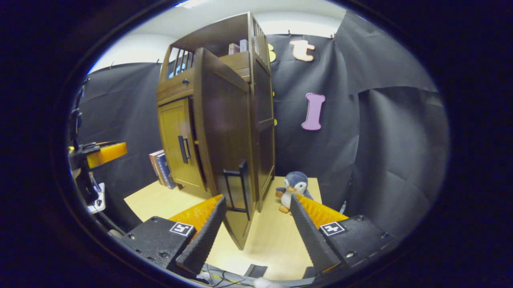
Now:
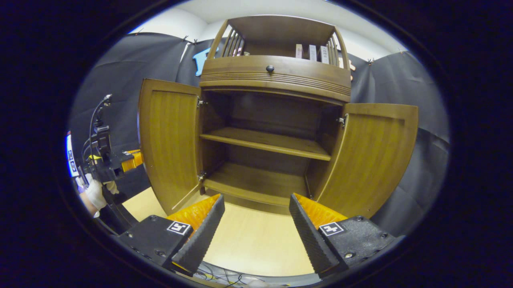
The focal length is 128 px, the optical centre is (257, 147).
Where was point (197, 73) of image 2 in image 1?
hidden
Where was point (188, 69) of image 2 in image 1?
hidden
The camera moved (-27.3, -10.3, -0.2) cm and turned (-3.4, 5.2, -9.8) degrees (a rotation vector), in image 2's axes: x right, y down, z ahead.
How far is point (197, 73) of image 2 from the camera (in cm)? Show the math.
In image 1: hidden, so can't triangulate
Depth: about 77.3 cm
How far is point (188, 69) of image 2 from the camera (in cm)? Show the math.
In image 1: hidden, so can't triangulate
Depth: about 76.7 cm
